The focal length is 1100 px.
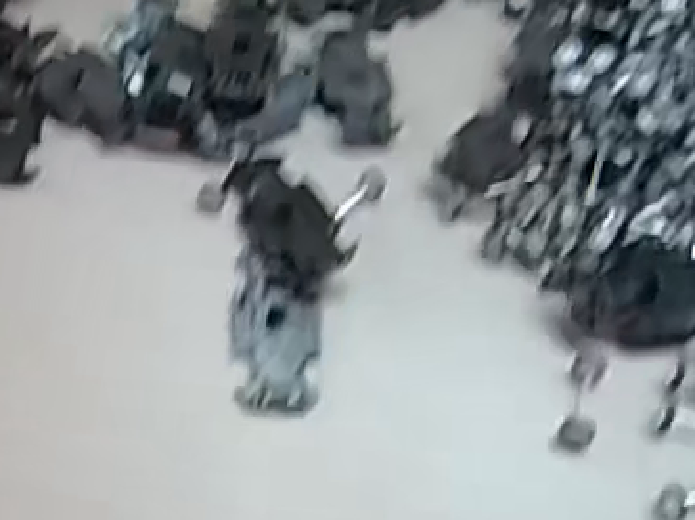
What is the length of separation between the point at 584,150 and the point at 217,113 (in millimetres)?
145

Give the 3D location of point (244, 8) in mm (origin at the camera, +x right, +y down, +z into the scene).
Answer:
(-44, -108, 464)

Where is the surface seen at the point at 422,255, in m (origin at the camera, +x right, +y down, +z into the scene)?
(0.027, -0.002, 0.419)

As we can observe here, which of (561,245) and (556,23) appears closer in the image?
(561,245)

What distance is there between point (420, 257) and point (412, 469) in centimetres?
8.3

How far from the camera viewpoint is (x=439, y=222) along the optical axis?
0.431m

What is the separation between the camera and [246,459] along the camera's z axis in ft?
1.216

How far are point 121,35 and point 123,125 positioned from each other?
4.2 centimetres

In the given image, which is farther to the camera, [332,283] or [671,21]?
[671,21]

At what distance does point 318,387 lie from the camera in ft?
1.244

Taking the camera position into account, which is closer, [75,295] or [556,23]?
[75,295]

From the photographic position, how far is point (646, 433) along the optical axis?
39.3cm

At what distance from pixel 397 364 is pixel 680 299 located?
0.106 m

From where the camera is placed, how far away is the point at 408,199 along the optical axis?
0.433 meters

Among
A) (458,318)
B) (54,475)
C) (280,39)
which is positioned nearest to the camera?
(54,475)

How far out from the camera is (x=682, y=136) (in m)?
0.446

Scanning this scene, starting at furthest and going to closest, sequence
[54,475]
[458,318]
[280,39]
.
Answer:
[280,39] > [458,318] > [54,475]

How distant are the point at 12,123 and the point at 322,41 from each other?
0.139 m

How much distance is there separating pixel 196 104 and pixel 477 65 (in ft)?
0.431

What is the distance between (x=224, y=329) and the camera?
1.269 feet

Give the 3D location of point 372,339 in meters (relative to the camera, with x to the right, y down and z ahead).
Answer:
(0.008, 0.027, 0.391)

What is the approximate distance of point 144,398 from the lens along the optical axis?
1.235 feet

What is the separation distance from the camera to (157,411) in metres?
0.375
